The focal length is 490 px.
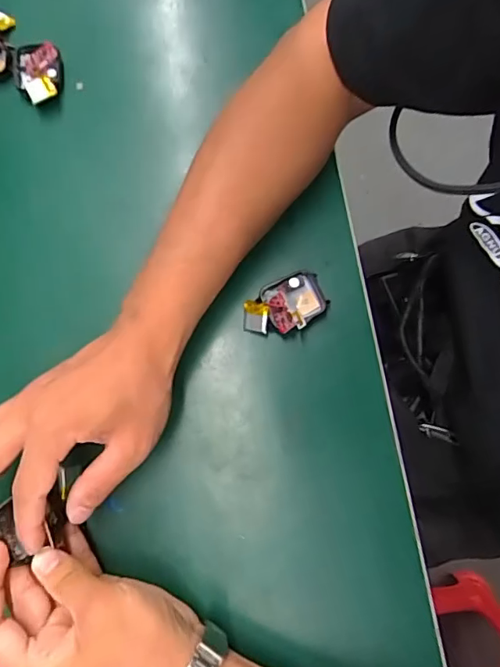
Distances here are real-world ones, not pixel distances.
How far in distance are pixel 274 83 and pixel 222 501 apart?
28.3 centimetres

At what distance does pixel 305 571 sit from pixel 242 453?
3.52 inches

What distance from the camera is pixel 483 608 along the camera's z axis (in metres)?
0.833

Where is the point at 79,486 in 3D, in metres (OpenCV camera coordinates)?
(-0.101, 0.090, 0.290)

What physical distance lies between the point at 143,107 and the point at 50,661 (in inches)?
15.32

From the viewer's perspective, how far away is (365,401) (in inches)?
14.12

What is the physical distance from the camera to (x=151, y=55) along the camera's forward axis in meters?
0.418

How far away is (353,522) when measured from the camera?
345mm

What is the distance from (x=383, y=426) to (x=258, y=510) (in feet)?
0.351

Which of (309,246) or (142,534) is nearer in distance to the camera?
(142,534)

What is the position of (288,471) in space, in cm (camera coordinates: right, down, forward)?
(2.7, 9.8, 34.9)

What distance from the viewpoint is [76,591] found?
0.901ft

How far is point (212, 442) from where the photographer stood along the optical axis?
348 mm

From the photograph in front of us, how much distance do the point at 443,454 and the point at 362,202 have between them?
33.58 inches

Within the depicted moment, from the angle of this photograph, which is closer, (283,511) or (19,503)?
(19,503)

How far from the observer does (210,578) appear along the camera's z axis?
32.7 centimetres

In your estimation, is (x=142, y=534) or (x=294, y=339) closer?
(x=142, y=534)

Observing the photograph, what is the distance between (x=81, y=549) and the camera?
0.316m

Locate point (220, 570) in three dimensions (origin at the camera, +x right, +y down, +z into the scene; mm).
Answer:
(-20, 159, 329)

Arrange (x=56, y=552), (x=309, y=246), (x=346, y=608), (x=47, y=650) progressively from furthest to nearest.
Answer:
1. (x=309, y=246)
2. (x=346, y=608)
3. (x=56, y=552)
4. (x=47, y=650)

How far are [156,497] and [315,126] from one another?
10.69 inches

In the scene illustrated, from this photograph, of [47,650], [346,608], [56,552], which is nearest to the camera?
[47,650]

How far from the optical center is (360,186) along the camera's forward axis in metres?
1.146
